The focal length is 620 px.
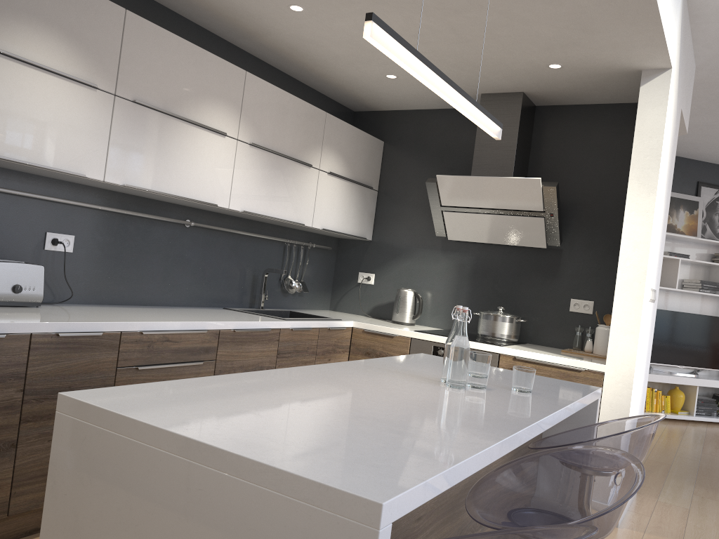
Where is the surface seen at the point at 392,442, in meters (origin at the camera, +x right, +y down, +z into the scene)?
(0.07, 0.35, 1.27)

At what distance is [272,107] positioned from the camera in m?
3.77

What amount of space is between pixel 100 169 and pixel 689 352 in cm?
676

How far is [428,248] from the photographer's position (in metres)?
4.70

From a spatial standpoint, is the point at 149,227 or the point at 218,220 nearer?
the point at 149,227

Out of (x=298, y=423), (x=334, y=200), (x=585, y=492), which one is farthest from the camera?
(x=334, y=200)

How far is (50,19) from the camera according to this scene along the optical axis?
100 inches

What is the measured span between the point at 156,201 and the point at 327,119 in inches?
53.8

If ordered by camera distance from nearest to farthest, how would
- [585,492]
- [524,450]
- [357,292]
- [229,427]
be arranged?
1. [229,427]
2. [585,492]
3. [524,450]
4. [357,292]

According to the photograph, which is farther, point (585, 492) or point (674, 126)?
point (674, 126)

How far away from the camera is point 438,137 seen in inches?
186

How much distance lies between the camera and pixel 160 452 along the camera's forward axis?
3.82 ft

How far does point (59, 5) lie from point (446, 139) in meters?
2.84

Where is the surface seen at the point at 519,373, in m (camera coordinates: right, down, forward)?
(0.54, 0.35, 2.12)

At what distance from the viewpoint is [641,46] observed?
3150mm

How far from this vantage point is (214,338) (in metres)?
3.15

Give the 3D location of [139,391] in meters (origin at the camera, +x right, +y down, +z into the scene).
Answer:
(-0.51, 0.28, 1.43)

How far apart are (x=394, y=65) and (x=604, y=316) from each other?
208cm

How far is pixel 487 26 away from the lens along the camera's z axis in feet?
10.3

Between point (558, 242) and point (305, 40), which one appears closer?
point (305, 40)

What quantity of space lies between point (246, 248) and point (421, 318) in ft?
4.68

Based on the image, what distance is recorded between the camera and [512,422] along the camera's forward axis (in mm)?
1609

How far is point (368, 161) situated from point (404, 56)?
3.15 meters
